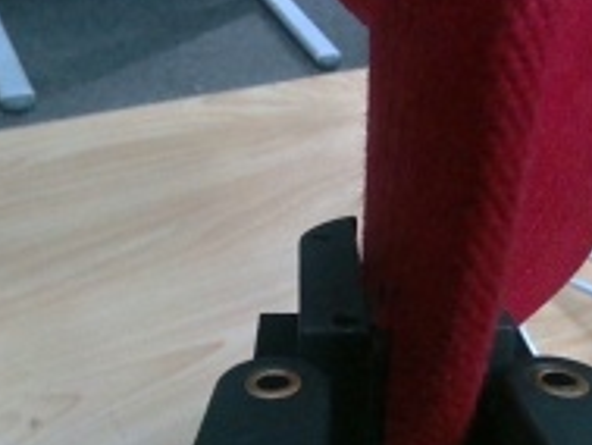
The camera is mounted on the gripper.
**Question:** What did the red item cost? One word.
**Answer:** Unknown

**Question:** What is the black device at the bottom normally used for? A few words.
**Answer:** Gripping and holding objects

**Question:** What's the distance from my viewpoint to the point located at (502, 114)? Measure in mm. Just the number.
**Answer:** 63

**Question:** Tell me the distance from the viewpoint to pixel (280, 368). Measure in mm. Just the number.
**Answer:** 76

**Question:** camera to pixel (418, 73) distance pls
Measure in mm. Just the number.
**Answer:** 65

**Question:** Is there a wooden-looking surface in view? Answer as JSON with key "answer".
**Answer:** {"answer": "yes"}

